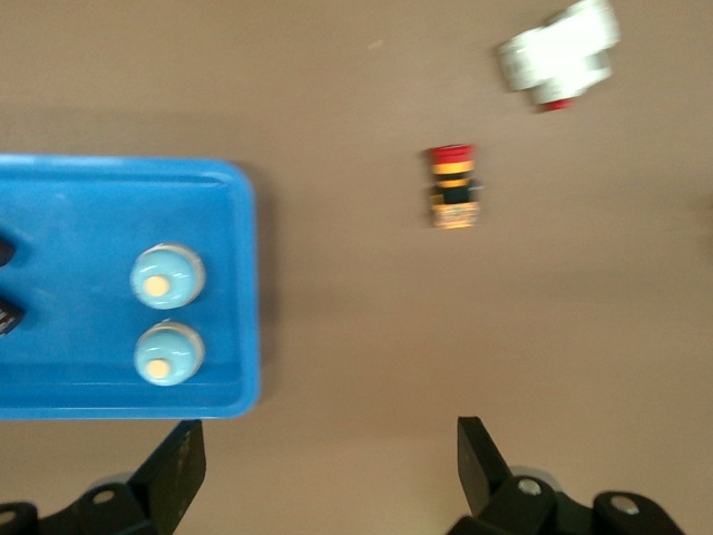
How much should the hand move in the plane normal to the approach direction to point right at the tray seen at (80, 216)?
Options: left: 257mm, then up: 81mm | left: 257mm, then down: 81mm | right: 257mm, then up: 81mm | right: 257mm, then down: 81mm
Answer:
left: 257mm, then up: 81mm
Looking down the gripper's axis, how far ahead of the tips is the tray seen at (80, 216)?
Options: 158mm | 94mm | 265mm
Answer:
265mm
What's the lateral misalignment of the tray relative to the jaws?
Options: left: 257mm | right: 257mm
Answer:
left: 257mm
